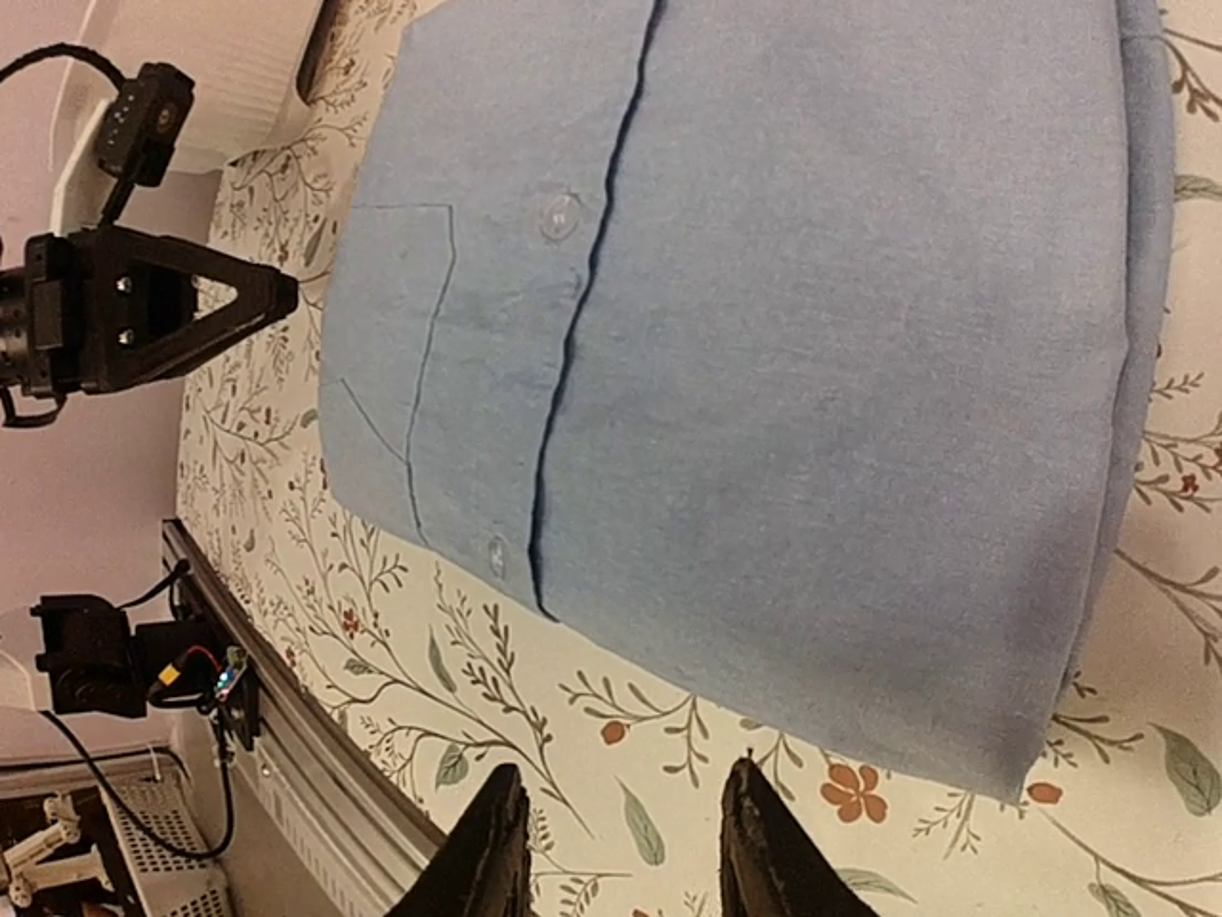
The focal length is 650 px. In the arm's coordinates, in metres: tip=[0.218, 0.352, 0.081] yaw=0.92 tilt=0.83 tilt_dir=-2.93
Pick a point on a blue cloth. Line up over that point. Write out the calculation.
Blue cloth: pixel (783, 419)
Spot straight below the gripper: (770, 703)
Offset right in the picture: about 0.007 m
Offset up in the picture: about 0.060 m
Picture right, in the arm's axes = (cos(yaw), sin(yaw)) = (cos(0.92), sin(0.92)) = (0.606, 0.796)
Picture up, in the arm's axes = (-sin(yaw), cos(yaw)) = (-0.796, 0.606)
Move = offset right * picture right + offset up * picture up = 0.007 * (0.606, 0.796) + 0.060 * (-0.796, 0.606) = (-0.044, 0.042) m
Goal = tip + move = (0.218, 0.352) + (-0.044, 0.042) = (0.174, 0.394) m
Distance to move = sqrt((-0.044)^2 + 0.042^2) = 0.061 m
Lined up already (within 0.02 m)? 0.061 >= 0.02, so no
